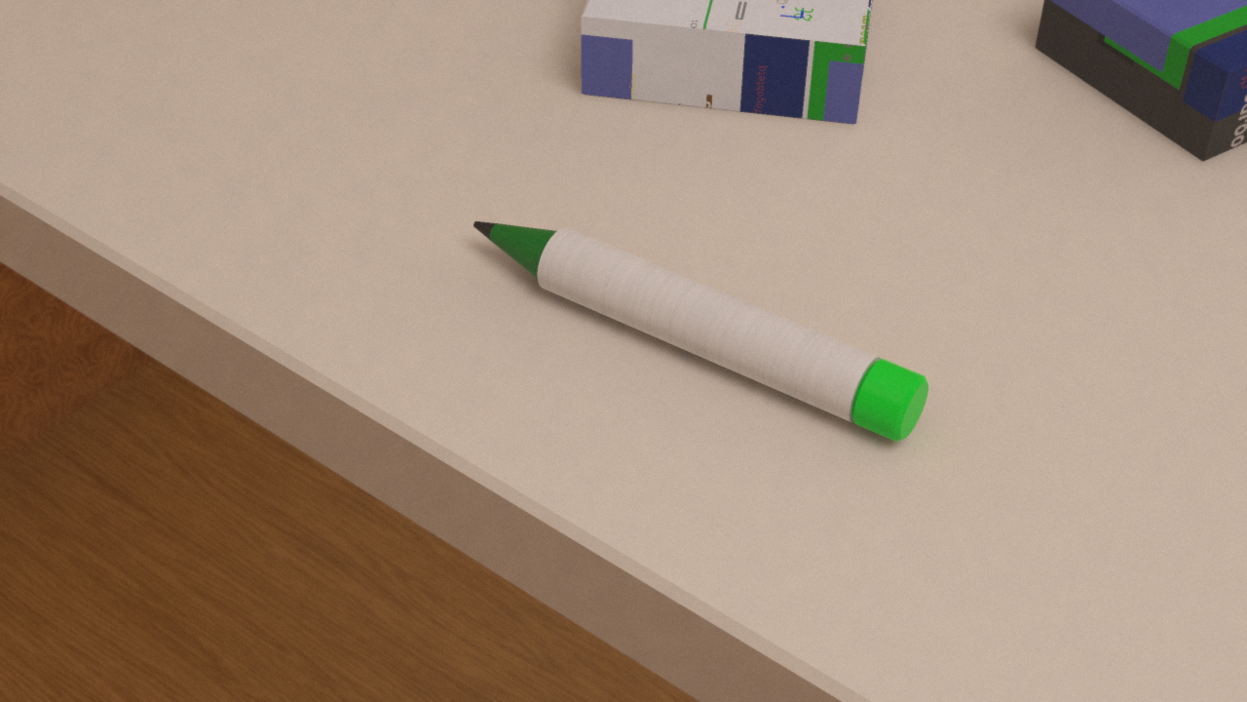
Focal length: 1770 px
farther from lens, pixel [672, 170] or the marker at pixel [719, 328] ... pixel [672, 170]
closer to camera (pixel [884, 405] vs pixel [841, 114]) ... pixel [884, 405]
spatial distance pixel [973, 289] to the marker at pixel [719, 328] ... 6.9 cm
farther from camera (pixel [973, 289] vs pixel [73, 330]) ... pixel [73, 330]
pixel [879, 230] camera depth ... 43.0 cm
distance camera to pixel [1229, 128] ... 44.9 cm
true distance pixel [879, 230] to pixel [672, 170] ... 5.5 cm
